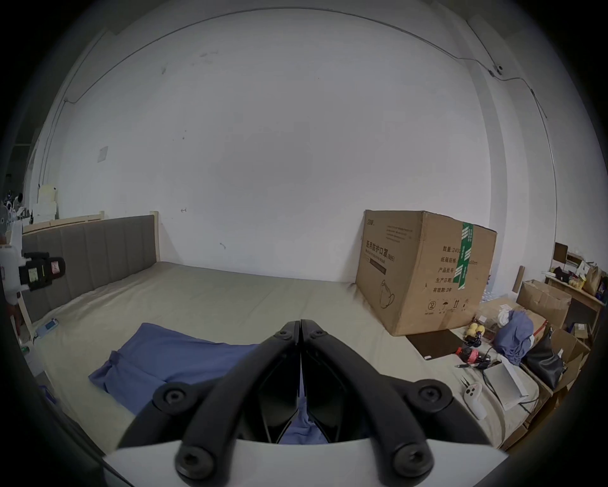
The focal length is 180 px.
point column 319, row 115 depth from viewpoint (centimetres):
100.5
point column 226, row 165 behind point column 409, row 298 (depth) (centimetres):
46.8
point column 172, row 195 z-depth (centimetres):
107.1
Euclidean point column 172, row 195–point column 319, row 115 (centimetres):
119.3
point column 226, row 165 to point column 409, row 298 straight line (centimetres):
125.9
